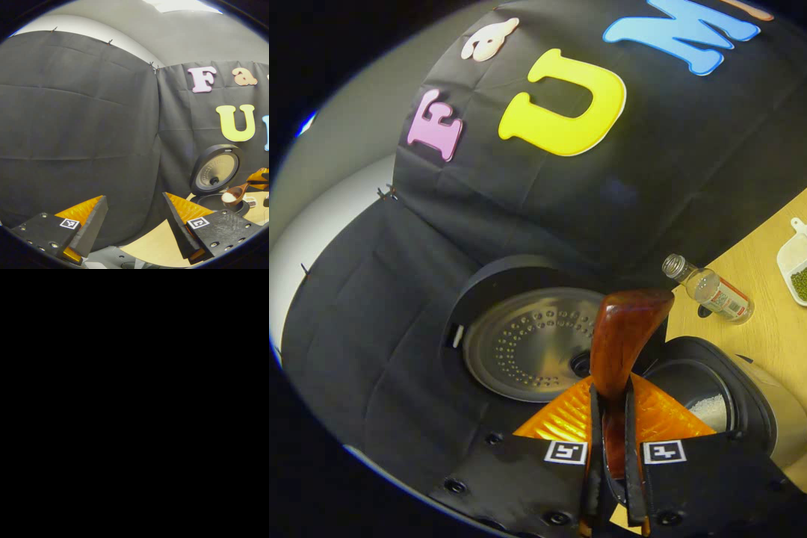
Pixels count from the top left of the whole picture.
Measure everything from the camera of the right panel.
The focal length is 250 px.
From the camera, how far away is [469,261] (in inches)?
38.84

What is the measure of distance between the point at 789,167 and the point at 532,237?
2.540ft

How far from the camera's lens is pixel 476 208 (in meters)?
0.834

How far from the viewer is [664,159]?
44.7cm

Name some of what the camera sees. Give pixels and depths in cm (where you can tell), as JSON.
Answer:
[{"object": "small clear bottle", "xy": [714, 291]}, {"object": "lid", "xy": [529, 345], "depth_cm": 23.8}, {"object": "spoon", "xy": [623, 336], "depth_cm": 9.1}]

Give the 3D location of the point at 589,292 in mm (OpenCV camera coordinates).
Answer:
(45, 24, 208)

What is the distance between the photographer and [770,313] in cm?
25.0

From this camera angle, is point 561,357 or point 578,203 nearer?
point 561,357

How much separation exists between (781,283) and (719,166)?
0.333 metres

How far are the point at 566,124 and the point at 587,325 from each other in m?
0.539

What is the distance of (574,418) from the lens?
87 millimetres

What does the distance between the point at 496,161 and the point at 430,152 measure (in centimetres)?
39.7

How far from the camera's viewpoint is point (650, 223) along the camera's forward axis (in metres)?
0.553

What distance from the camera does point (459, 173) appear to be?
31.12 inches

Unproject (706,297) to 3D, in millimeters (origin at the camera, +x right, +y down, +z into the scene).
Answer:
(265, 54, 314)

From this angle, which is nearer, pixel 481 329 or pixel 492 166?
pixel 481 329

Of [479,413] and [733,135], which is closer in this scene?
[733,135]

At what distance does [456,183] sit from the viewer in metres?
0.822
